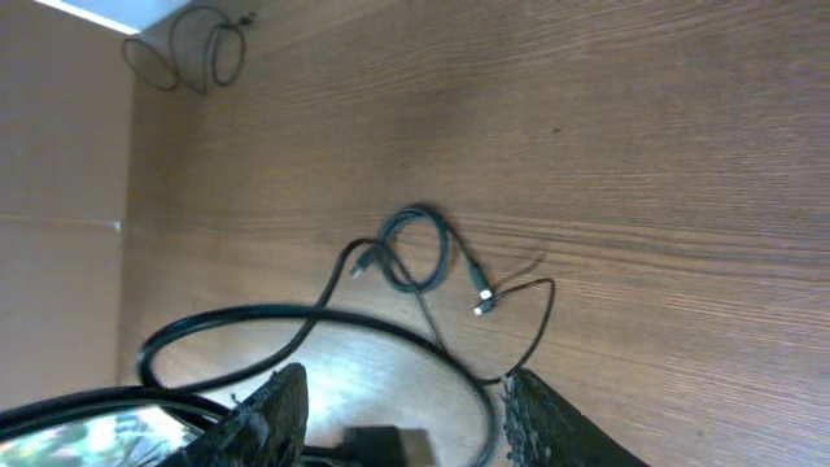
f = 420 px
The approach depth from the fingertips to the coil at column 418, row 253 is about 32 centimetres.
